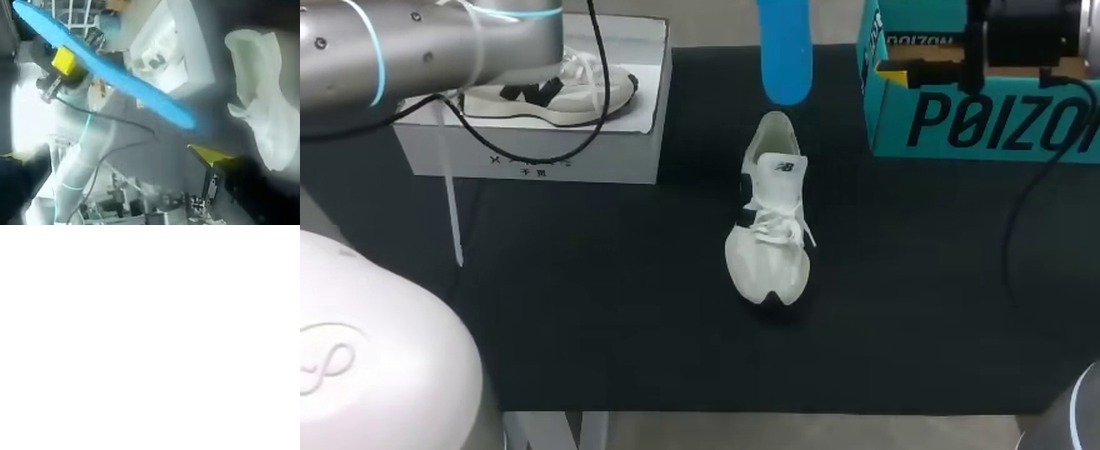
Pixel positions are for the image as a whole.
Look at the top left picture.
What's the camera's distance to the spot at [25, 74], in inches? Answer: 163.0
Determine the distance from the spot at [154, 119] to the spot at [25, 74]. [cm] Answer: 470.9
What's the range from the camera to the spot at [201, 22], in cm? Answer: 51.8
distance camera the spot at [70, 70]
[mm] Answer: 209
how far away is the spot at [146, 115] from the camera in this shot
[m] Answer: 0.987
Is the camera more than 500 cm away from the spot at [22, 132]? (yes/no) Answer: no
